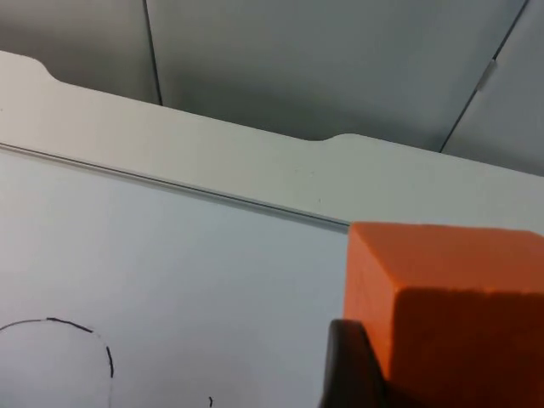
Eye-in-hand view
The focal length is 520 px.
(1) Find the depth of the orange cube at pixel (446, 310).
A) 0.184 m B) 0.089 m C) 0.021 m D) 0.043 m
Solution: B)
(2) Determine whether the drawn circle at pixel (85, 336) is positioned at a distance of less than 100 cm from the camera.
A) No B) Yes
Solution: B)
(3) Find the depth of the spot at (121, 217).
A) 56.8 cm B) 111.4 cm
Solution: A)
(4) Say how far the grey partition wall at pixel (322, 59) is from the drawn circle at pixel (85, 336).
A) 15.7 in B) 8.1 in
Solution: A)
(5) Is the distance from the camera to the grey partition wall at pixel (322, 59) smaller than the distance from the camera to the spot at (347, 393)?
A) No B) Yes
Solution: A)
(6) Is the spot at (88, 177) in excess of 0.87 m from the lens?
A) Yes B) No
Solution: B)
